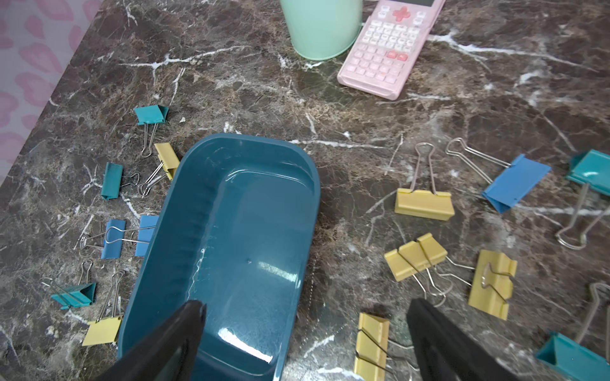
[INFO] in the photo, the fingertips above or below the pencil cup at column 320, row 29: Below.
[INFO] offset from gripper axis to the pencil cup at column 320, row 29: Right by 0.8 in; up by 5.4 in.
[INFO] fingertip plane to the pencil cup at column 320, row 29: 10.4 in.
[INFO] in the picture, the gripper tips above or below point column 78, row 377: Above.
